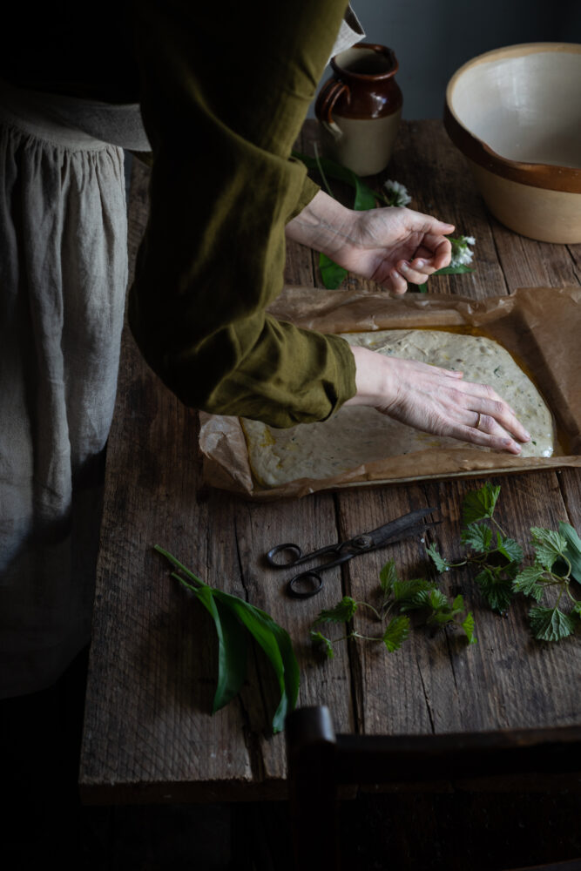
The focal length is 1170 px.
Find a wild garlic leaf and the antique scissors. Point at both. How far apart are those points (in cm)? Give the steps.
Wild garlic leaf: at (234, 645), depth ~ 104.4 cm
Antique scissors: at (347, 550), depth ~ 112.4 cm
Difference in the image plane ~ 12.9 cm
Depth difference = 112.4 - 104.4 = 8.0 cm
Total distance = sqrt(difference in the image plane**2 + depth difference**2) = sqrt(12.9**2 + 8.0**2) = 15.2 cm
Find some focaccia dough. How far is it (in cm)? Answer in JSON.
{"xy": [391, 434], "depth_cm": 128.3}
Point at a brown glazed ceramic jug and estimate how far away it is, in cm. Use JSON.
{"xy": [361, 109], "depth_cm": 146.4}
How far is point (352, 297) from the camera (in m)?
1.40
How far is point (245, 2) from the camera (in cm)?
83.6
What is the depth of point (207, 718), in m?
1.01
